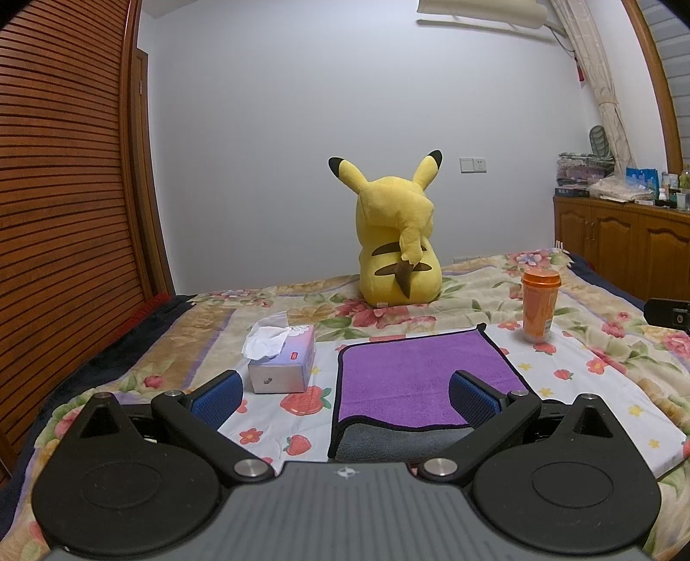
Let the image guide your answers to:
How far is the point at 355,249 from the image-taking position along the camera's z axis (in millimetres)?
1856

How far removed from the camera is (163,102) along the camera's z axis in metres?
1.52

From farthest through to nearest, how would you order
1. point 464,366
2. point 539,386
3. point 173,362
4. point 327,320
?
point 327,320 > point 173,362 > point 464,366 > point 539,386

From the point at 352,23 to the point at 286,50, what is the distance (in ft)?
1.44

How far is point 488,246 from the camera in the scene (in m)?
1.86

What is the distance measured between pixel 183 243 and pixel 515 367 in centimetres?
195.0

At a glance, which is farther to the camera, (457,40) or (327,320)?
(457,40)

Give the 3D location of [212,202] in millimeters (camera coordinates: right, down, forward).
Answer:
(-818, -580, 1752)

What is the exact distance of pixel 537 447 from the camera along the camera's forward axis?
61mm

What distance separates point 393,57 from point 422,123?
46.7cm

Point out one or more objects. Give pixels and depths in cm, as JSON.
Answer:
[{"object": "purple towel", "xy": [409, 372], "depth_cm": 51.5}, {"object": "orange bottle", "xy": [538, 304], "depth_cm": 52.2}, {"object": "tissue box", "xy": [282, 360], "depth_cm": 48.8}, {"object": "yellow plush", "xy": [399, 241], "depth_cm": 84.3}]

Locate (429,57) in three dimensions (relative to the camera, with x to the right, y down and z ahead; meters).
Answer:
(0.489, -1.457, 1.489)

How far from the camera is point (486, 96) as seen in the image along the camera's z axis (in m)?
1.55

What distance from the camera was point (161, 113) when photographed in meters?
1.54

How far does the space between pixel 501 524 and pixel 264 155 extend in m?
1.92

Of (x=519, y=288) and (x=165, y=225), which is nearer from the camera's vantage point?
(x=519, y=288)

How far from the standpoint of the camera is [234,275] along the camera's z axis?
1899 millimetres

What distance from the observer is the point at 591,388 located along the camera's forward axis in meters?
0.38
